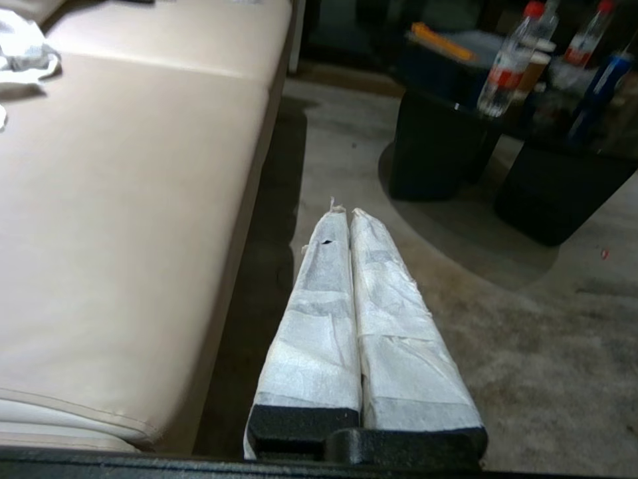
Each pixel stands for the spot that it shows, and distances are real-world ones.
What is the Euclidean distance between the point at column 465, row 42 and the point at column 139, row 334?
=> 56.9 inches
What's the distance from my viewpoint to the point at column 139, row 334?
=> 14.7 inches
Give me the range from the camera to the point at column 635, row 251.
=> 57.9 inches
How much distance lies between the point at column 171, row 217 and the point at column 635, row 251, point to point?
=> 62.2 inches
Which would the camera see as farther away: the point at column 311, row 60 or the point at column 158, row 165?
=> the point at column 311, row 60
